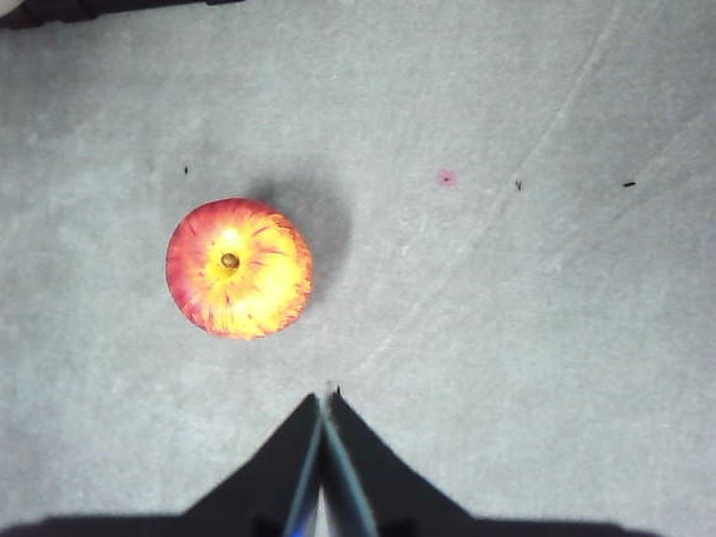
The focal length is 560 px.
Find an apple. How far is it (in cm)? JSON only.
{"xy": [238, 262], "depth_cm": 28.4}
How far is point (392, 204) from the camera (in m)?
0.326
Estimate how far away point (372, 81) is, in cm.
33.0
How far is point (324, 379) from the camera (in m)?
0.334
